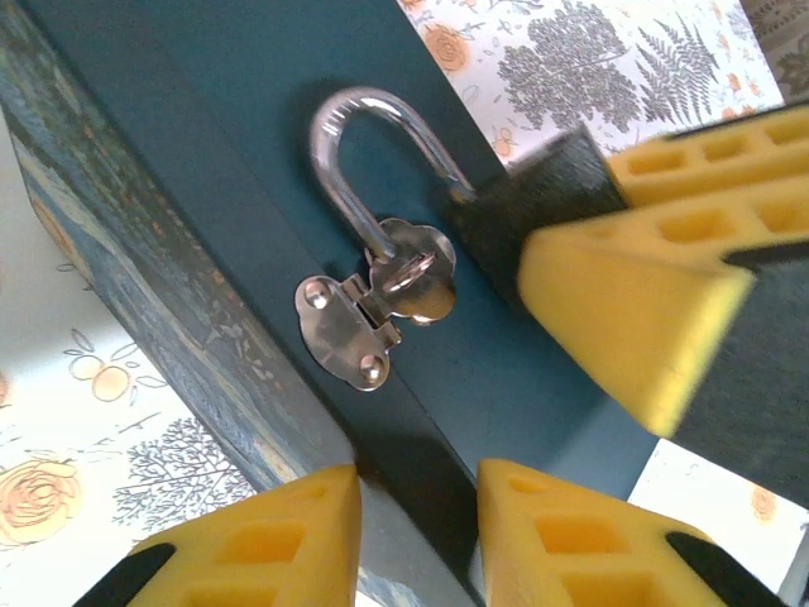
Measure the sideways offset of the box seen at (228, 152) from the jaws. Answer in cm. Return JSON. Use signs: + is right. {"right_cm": -3}
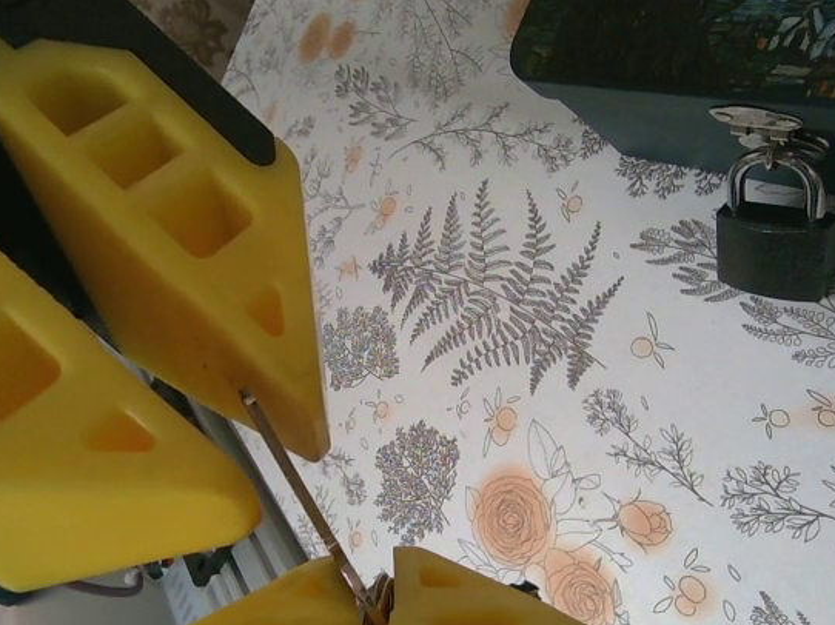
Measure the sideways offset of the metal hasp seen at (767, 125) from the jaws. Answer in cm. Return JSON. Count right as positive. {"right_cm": 11}
